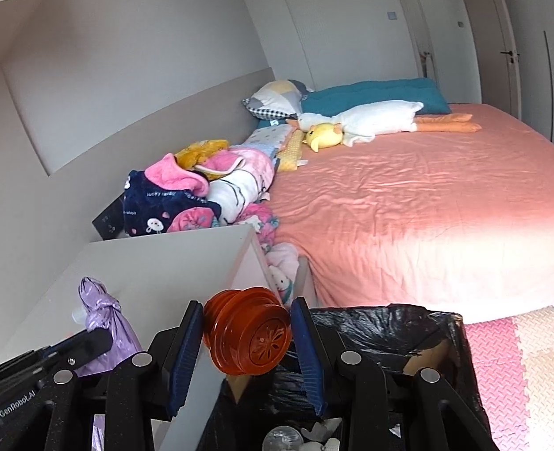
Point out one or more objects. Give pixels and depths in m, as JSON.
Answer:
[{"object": "black-lined trash bin", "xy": [402, 327], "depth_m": 0.334}, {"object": "salmon sheet", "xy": [424, 208], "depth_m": 0.819}]

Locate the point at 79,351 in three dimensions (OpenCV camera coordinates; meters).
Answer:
(-0.125, 0.081, 0.127)

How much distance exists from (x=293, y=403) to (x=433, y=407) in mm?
449

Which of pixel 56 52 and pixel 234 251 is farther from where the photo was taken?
pixel 56 52

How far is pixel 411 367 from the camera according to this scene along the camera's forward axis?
37.4 centimetres

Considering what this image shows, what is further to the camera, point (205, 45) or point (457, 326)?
point (205, 45)

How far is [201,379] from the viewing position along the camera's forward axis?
277mm

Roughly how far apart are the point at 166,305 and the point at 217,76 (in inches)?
58.89

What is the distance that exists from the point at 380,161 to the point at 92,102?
3.801 ft

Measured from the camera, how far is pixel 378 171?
108.6 centimetres

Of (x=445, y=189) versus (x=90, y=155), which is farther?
(x=445, y=189)

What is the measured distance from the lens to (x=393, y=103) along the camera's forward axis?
52.89 inches

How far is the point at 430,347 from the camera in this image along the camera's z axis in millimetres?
330

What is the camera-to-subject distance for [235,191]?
856 mm

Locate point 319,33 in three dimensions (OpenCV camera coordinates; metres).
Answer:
(0.484, -1.950, 2.239)

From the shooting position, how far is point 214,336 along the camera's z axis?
104 mm

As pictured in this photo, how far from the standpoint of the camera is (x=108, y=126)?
69.8 centimetres

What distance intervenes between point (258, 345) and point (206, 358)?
224mm
